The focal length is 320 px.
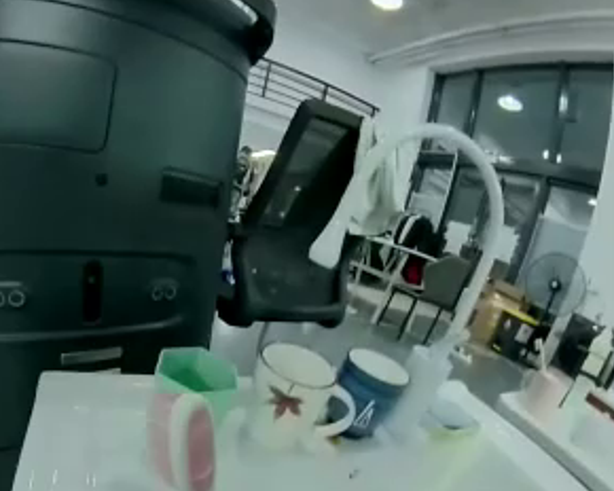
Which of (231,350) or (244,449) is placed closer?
(244,449)

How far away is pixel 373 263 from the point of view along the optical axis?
3.86 m

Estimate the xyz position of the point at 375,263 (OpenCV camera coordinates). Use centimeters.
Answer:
(78.8, 18.9, 385.7)

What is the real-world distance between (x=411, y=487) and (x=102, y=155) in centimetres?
53.6

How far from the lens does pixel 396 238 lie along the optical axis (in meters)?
5.78

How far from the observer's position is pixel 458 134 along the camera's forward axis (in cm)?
35.7

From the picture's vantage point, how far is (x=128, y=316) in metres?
0.42

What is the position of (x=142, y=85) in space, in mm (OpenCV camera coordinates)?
(-195, -223, 389)

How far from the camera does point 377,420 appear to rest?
0.34m

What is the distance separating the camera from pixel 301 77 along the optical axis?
6.12 metres

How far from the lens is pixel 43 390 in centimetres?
20.5

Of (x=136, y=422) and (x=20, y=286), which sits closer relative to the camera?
(x=136, y=422)

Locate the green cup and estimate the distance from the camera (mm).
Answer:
(195, 371), 247 mm

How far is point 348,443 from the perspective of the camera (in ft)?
1.09

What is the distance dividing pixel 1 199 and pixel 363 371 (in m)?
0.45

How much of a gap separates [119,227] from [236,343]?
137.6cm

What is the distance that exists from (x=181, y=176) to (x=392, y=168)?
537 mm

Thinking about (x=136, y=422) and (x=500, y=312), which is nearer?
(x=136, y=422)
